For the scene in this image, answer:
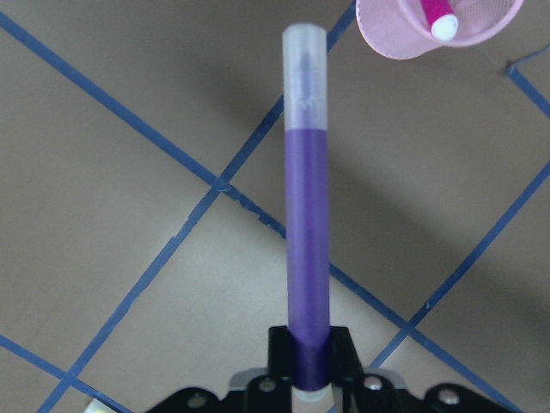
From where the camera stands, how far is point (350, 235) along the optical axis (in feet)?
1.188

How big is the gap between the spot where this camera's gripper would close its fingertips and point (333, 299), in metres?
0.227

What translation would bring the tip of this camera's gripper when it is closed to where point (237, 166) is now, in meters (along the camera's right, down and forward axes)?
(-0.047, -0.092, 0.177)

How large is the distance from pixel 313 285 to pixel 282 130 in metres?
0.209

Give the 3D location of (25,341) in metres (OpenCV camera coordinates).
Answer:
(-0.244, 0.130, 0.381)

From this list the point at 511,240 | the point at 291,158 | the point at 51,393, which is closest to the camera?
the point at 291,158

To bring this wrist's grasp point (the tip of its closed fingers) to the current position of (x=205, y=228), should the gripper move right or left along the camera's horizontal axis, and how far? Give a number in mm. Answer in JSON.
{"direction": "left", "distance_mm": 77}

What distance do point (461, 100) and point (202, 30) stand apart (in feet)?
0.710

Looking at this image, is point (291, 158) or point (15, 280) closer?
point (291, 158)

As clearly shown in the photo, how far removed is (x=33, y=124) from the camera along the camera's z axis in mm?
320

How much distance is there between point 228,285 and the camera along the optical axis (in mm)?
372

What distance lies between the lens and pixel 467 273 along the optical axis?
380 mm

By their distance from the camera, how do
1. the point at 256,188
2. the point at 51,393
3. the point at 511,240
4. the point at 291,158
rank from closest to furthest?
the point at 291,158 → the point at 256,188 → the point at 511,240 → the point at 51,393

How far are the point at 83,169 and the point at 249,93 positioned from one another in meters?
0.153

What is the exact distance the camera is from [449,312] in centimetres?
39.2

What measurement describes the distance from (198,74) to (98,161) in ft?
0.363

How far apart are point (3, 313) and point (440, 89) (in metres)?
0.439

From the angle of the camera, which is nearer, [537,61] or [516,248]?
[537,61]

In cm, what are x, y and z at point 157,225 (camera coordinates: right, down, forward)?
(-10.7, 1.8, 35.1)

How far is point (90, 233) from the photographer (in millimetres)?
350

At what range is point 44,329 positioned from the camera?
378mm

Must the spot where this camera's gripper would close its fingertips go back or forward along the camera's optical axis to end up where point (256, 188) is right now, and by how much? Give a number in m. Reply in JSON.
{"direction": "forward", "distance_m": 0.184}

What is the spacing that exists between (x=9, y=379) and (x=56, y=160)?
23.6cm

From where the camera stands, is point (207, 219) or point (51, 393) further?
point (51, 393)

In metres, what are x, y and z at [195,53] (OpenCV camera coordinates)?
(-0.065, -0.118, 0.309)

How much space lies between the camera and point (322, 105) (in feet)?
0.476

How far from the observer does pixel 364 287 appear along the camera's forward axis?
1.245 feet
